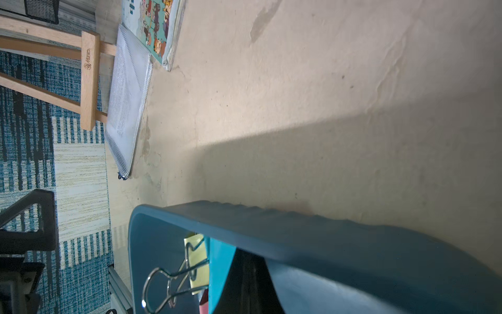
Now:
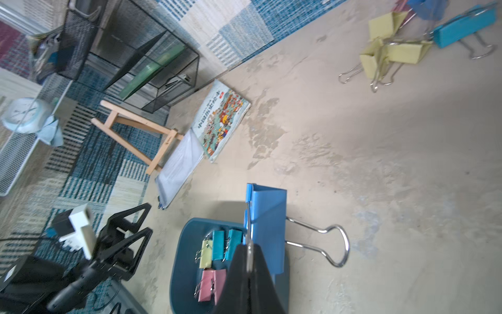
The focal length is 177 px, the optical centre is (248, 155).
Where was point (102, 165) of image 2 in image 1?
[15, 133]
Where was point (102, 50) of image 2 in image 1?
out of view
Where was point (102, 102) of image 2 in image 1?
out of view
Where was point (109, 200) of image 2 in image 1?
[57, 181]
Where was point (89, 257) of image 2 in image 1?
out of view
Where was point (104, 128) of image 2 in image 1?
out of view
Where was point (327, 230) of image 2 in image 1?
out of view
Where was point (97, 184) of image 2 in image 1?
[22, 164]
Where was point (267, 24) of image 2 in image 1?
out of view
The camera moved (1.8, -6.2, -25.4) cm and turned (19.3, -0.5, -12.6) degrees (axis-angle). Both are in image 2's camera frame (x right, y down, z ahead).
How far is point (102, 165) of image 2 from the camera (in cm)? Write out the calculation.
In image 1: (15, 133)
Lens distortion: small
Corrected for the turn = (15, 133) rotated by (-19.3, 0.5, 12.6) degrees = (30, 144)
Disparity in x = 30 - 102 = -72 px
Pixels from centre = 30 - 248 = -218 px
Depth = (focal length × move right - pixels from centre × move ahead) / disparity = (177 × 1.8 - (-218) × (-25.4)) / (-72) = (318.6 - 5537.2) / (-72) = -5218.6 / (-72) = 72.5 cm
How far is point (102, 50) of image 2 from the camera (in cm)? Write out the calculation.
In image 1: out of view, so can't triangulate
Depth ≈ 65.8 cm
